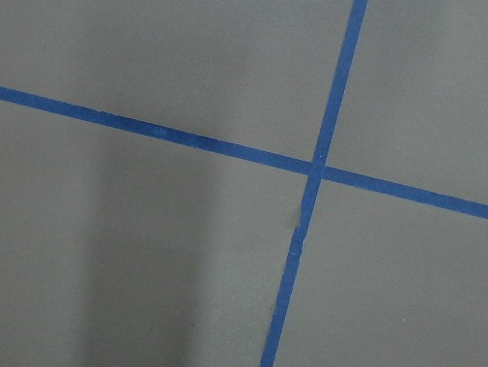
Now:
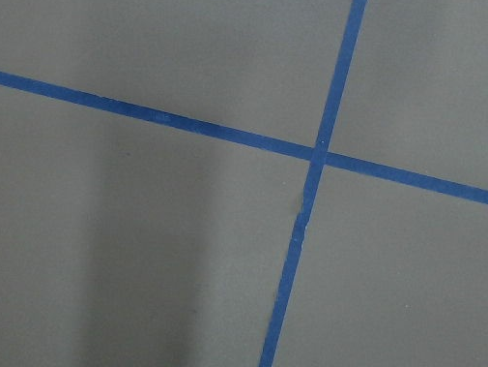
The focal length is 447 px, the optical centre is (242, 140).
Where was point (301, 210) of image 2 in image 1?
[299, 224]
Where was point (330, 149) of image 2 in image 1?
[327, 164]
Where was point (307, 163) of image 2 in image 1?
[305, 177]
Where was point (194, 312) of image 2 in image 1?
[192, 325]
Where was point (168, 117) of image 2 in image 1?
[166, 132]
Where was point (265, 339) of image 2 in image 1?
[263, 352]
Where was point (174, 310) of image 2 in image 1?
[172, 323]
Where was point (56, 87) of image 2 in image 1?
[54, 102]
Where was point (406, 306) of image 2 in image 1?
[404, 320]
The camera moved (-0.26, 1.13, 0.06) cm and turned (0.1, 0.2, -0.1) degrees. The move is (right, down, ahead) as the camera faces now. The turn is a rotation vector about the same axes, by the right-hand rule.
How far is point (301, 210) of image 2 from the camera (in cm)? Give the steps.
In image 1: (299, 224)
Lens distortion: small
Without the rotation = (299, 224) rotated by (-0.1, -0.2, 0.1) degrees = (297, 225)
Disparity in y = 225 - 210 = 15 px
Pixels from centre = 225 - 140 = 85 px
Depth = (focal length * move down - pixels from centre * move ahead) / disparity = (447 * 1.13 - 85 * 0.06) / 15 = (505.11 - 5.1) / 15 = 500.01 / 15 = 33.3 cm
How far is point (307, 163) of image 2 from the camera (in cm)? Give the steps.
In image 1: (305, 177)
Lens distortion: small
Without the rotation = (305, 177) rotated by (-0.1, -0.2, 0.1) degrees = (303, 178)
Disparity in y = 178 - 163 = 15 px
Pixels from centre = 178 - 140 = 38 px
Depth = (focal length * move down - pixels from centre * move ahead) / disparity = (447 * 1.13 - 38 * 0.06) / 15 = (505.11 - 2.28) / 15 = 502.83 / 15 = 33.5 cm
